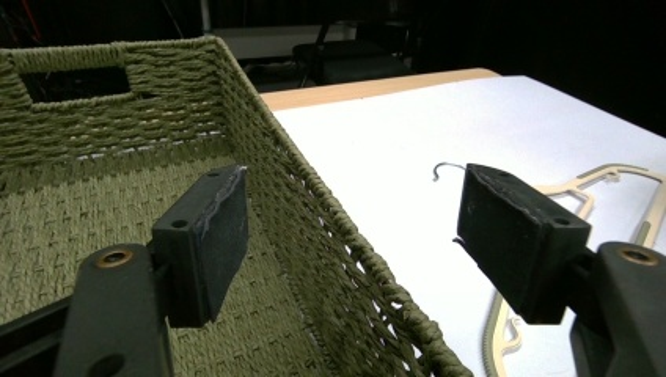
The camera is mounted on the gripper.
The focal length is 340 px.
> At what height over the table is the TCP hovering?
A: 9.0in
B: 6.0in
B
